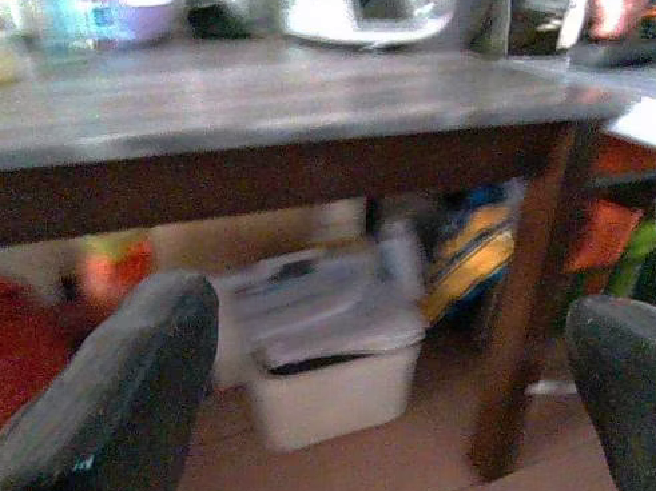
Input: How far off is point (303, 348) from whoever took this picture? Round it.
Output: Close to 0.91 m.
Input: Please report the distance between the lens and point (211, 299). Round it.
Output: Roughly 0.10 m.
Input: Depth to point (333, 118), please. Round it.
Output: About 0.50 m from the camera.
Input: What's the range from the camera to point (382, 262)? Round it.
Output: Approximately 1.15 m.
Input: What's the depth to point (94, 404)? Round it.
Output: 0.06 m.
